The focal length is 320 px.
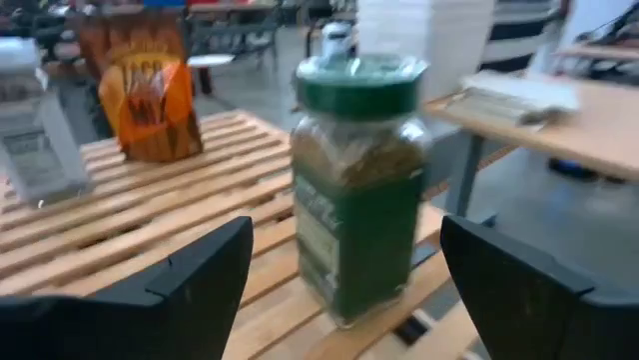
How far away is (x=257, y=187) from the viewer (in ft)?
0.829

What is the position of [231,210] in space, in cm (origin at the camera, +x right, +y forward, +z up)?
(-6.2, 23.0, -2.2)

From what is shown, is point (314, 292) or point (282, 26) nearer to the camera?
point (314, 292)

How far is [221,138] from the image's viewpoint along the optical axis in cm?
34.2

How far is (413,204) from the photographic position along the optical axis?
0.122m

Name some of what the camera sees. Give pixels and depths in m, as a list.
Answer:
- green-lidded jar [356, 190]: 0.106 m

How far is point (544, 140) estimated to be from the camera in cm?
75.0

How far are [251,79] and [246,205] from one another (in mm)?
3929

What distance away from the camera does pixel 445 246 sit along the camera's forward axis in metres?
0.105

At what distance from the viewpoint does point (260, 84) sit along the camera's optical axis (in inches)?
146.55

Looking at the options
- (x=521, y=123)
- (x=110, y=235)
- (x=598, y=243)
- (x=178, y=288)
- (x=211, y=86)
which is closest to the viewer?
(x=178, y=288)

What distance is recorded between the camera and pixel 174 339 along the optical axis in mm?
60

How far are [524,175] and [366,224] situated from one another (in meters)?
2.460

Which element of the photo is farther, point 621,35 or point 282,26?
point 282,26

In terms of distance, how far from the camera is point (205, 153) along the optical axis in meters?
0.307

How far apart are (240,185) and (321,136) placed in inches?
6.53

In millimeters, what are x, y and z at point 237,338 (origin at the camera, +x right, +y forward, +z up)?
(-36, 142, -70)

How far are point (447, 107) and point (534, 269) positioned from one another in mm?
975
